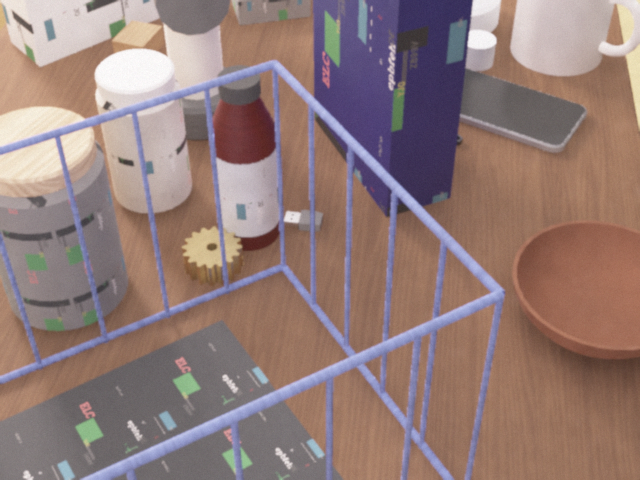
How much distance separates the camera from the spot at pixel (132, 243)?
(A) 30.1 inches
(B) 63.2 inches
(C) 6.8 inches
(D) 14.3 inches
(A)
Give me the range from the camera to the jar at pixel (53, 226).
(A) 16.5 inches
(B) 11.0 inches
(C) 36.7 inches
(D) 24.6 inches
(D)
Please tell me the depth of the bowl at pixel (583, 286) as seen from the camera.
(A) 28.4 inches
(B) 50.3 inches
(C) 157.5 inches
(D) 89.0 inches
(A)
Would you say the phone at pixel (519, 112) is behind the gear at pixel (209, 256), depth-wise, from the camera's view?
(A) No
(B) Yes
(B)
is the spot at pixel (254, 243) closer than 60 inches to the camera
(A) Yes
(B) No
(A)
